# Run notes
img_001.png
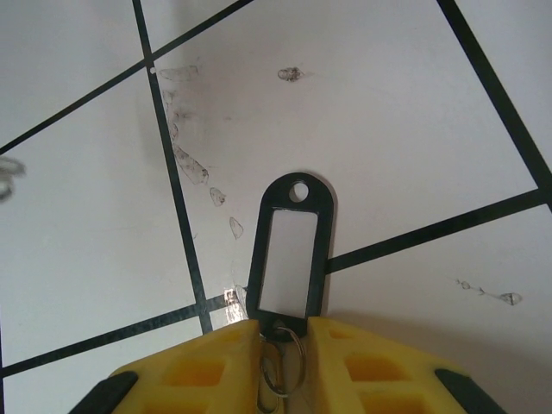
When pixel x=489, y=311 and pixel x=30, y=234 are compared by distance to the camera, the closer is pixel x=489, y=311.
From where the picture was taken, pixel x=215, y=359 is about 7.0 centimeters away.
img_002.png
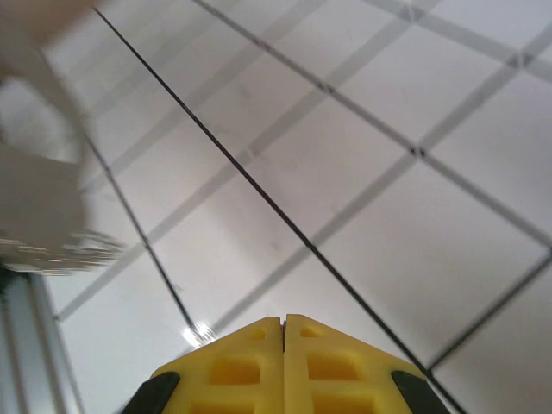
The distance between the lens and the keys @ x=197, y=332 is 23.6 centimeters.
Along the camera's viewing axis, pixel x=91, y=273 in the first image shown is 12.9 centimeters out.
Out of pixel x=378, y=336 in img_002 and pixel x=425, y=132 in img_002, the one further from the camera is pixel x=425, y=132 in img_002.
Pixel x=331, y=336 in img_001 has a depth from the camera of 7.8 centimeters.
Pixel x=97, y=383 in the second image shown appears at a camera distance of 24.5 centimeters.
